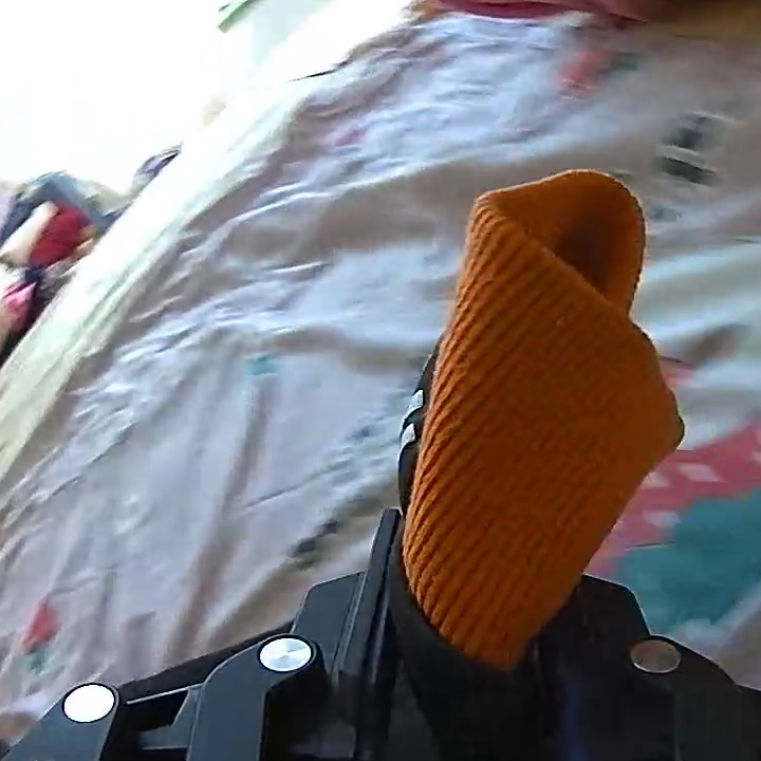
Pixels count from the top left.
- At a 5.1 centimeters opening, is the orange ribbed cuff too wide for the gripper fingers?
= no
- Right or left? Which way must the orange ribbed cuff be moved for it to appear horizontally centred in the photo?
= left
